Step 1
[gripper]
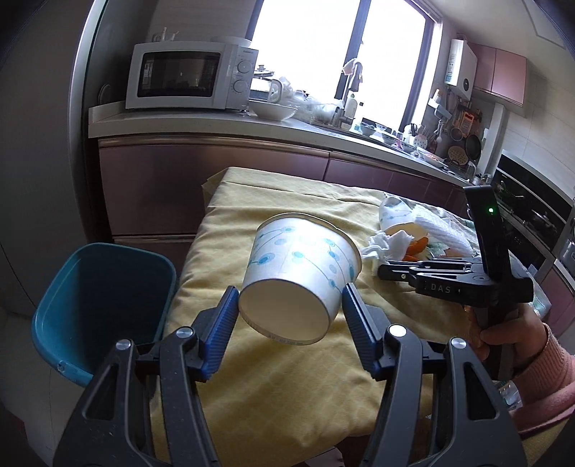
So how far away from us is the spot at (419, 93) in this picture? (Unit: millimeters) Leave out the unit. 1367
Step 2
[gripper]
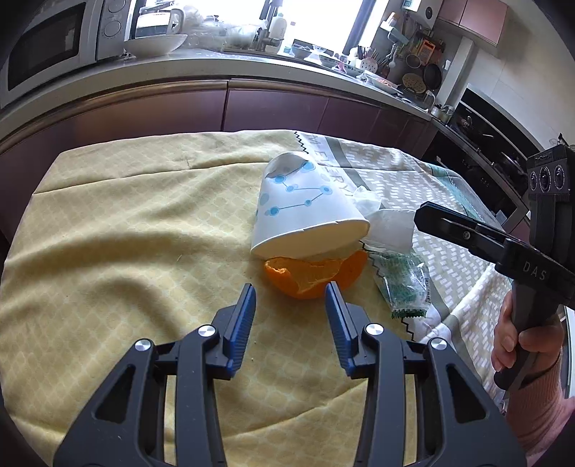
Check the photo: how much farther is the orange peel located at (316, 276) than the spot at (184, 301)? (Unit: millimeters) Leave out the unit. 24
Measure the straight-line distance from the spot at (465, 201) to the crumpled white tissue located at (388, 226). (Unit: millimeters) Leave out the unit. 422
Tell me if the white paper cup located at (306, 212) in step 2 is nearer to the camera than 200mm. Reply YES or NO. YES.
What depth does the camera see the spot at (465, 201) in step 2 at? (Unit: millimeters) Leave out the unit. 409
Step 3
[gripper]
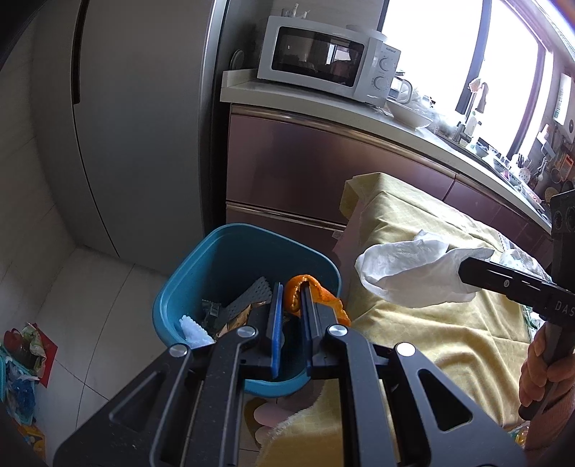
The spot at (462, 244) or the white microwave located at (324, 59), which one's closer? spot at (462, 244)
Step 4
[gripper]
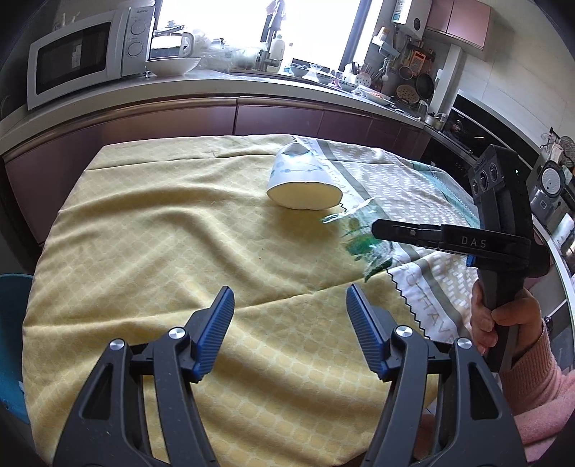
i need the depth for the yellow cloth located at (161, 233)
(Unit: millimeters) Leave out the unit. 181
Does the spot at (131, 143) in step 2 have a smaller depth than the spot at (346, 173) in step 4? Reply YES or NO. YES.
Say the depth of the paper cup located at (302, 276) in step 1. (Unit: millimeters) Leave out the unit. 105
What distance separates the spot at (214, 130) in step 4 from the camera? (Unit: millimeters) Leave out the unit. 545
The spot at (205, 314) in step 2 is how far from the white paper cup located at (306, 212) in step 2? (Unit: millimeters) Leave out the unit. 94
